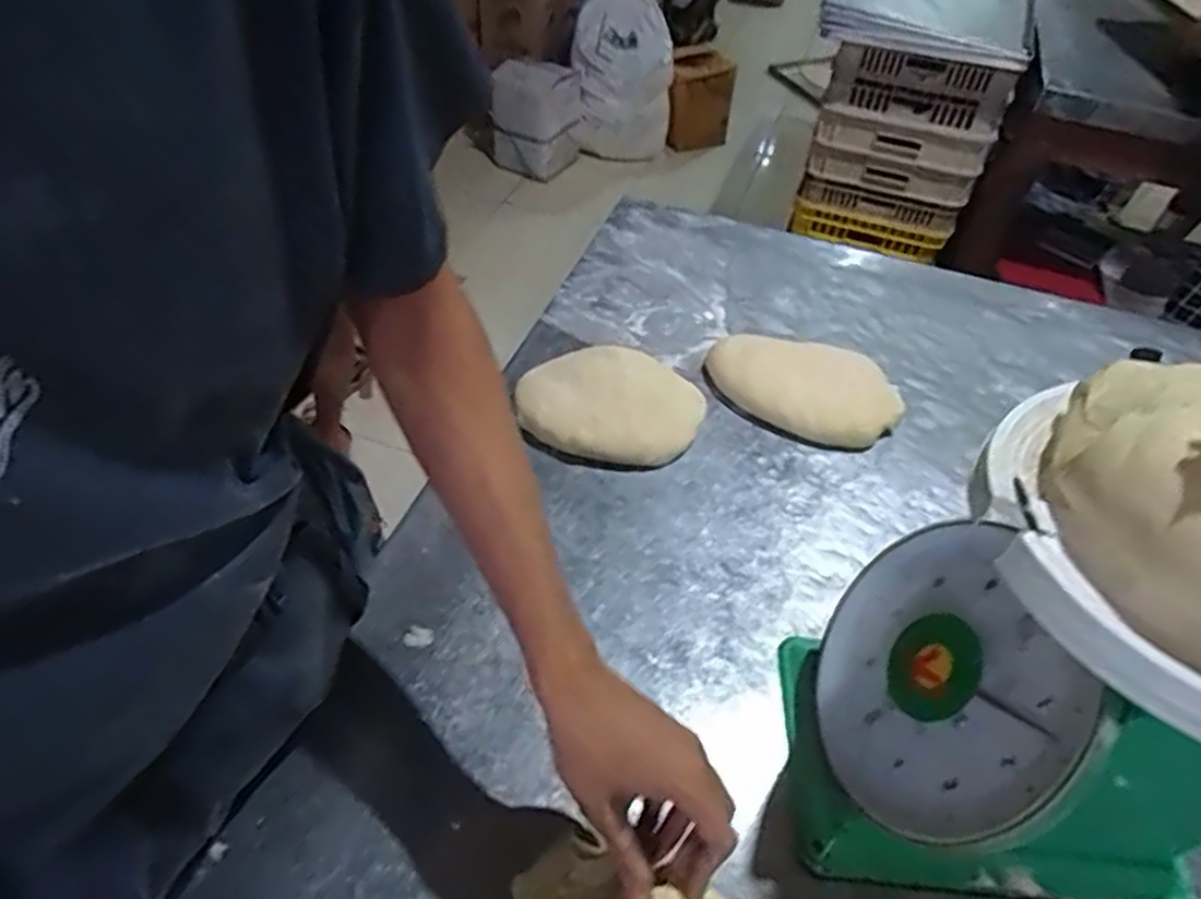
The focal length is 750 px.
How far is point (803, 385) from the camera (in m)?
0.778
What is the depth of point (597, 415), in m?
0.744
